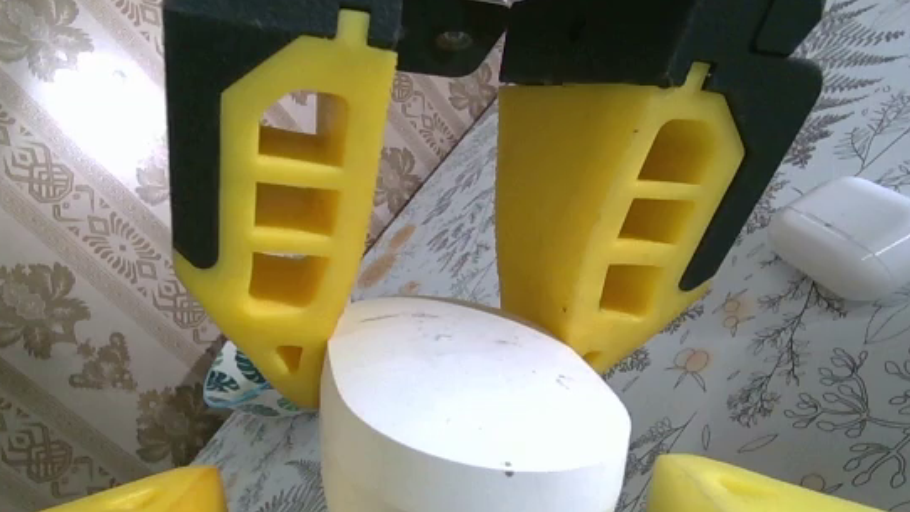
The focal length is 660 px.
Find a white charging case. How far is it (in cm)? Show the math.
Pixel: (475, 437)
Endpoints: (321, 433), (619, 492)
Span in the image = √((619 - 321)² + (492 - 433)²) = 304 px
Real span ≈ 3.8 cm
Distance from the camera = focal length · real span / span in the image = 660 · 3.8 / 304 = 8.2 cm
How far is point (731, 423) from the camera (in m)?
0.24
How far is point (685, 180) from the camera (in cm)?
9.5
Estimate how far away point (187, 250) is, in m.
0.09
